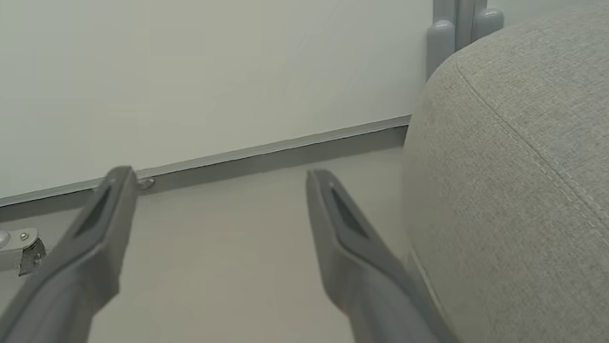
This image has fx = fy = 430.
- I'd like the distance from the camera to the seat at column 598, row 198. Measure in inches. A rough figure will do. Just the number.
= 10
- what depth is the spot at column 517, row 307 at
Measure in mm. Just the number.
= 291
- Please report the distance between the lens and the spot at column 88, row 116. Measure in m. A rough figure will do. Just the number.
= 0.63
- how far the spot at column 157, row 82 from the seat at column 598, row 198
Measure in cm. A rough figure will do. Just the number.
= 54
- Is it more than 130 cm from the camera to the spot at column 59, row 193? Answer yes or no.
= no
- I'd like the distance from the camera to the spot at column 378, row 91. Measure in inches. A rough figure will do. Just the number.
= 27
